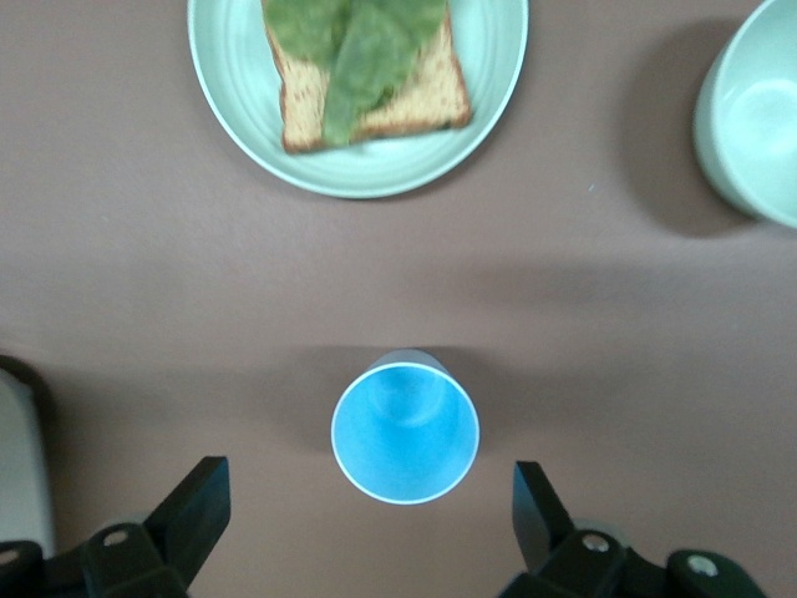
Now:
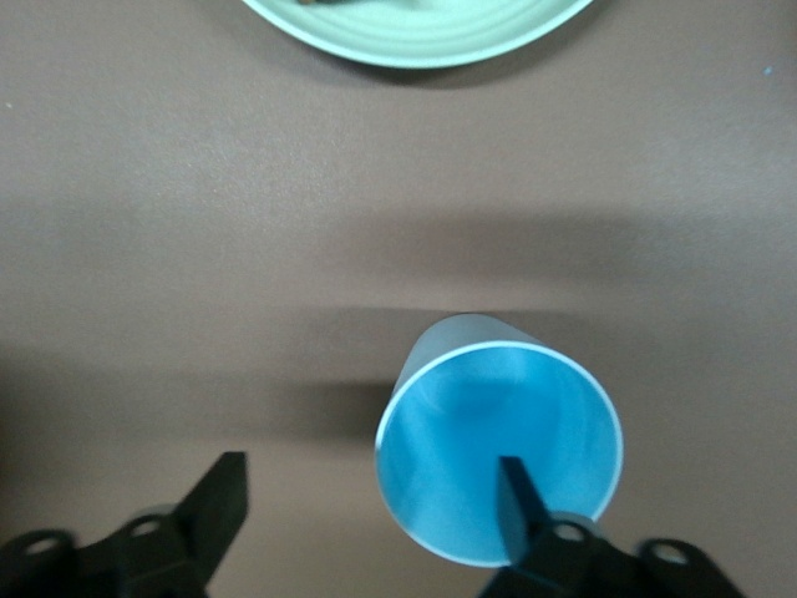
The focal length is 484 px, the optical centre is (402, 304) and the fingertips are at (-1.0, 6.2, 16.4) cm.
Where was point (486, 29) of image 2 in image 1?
[406, 168]
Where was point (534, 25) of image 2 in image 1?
[438, 166]
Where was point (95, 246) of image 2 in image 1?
[153, 305]
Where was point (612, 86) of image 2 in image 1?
[491, 199]
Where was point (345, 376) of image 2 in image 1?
[323, 394]
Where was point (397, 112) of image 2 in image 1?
[353, 220]
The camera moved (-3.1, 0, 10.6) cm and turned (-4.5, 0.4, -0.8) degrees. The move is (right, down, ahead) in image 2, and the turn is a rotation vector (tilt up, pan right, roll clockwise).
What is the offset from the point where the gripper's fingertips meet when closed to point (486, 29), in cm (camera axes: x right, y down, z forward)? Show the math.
Same point in image 1: (406, 168)
Lens distortion: small
With the camera's turn undone = (406, 168) rotated by (4.5, -0.4, 0.8) degrees = (405, 126)
Parallax in y = 126 - 29 = 97 px
Pixels from centre = 126 - 304 = -178 px
Depth = (focal length · move down - pixels from centre · move ahead) / parallax = (484 · 0 - (-178) · 10.6) / 97 = (0 - (-1886.8)) / 97 = 1886.8 / 97 = 19.5 cm
Right of the camera = (x - centre x) · depth / focal length = (486 - 402) · 19.5 / 484 = 3.4 cm
Down from the camera = (y - centre y) · depth / focal length = (29 - 304) · 19.5 / 484 = -11.1 cm
Offset = (right, down, depth) - fingertips = (3.4, -11.1, 19.5) - (-1.0, 6.2, 16.4) = (4.4, -17.3, 3.1) cm
Between the fingers? no
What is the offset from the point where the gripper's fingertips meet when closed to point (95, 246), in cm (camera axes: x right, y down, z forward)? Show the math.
Same point in image 1: (153, 305)
Lens distortion: small
With the camera's turn undone = (153, 305) rotated by (4.5, -0.4, 0.8) degrees = (148, 263)
Parallax in x = 148 - 95 = 53 px
Pixels from centre = 148 - 402 = -254 px
Depth = (focal length · move right - pixels from centre · move ahead) / parallax = (484 · (-3.1) - (-254) · 10.6) / 53 = (-1500.4 - (-2692.4)) / 53 = 1192 / 53 = 22.5 cm
Right of the camera = (x - centre x) · depth / focal length = (95 - 402) · 22.5 / 484 = -14.3 cm
Down from the camera = (y - centre y) · depth / focal length = (246 - 304) · 22.5 / 484 = -2.7 cm
Offset = (right, down, depth) - fingertips = (-14.3, -2.7, 22.5) - (-1.0, 6.2, 16.4) = (-13.3, -8.9, 6.1) cm
Between the fingers? no
